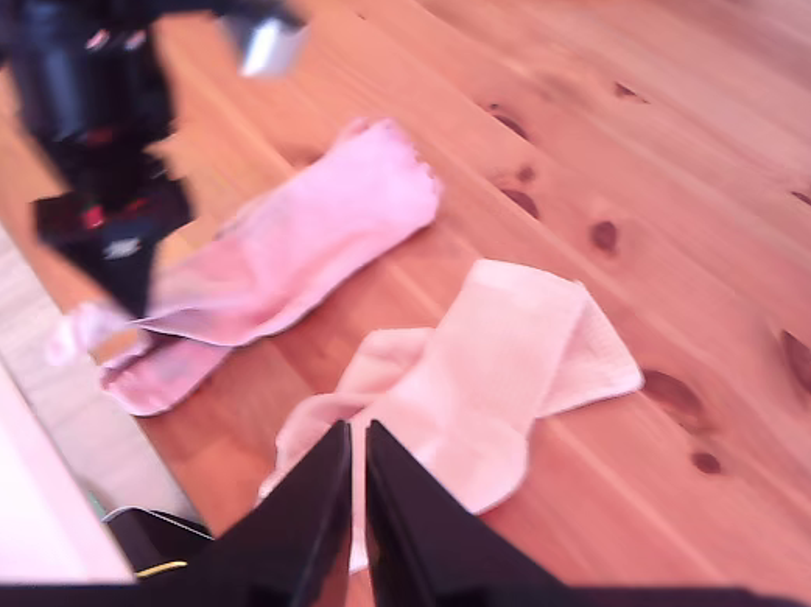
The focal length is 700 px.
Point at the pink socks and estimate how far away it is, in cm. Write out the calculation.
Pixel: (304, 235)
Endpoints: (101, 373), (421, 160)
Span in the image = sqrt((421 - 101)^2 + (373 - 160)^2) = 384 px
Real span ≈ 24.2 cm
Depth = focal length * real span / span in the image = 700 * 24.2 / 384 = 44.1 cm
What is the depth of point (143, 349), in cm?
39.9
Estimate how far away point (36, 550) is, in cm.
33.5
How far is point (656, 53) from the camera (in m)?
0.538
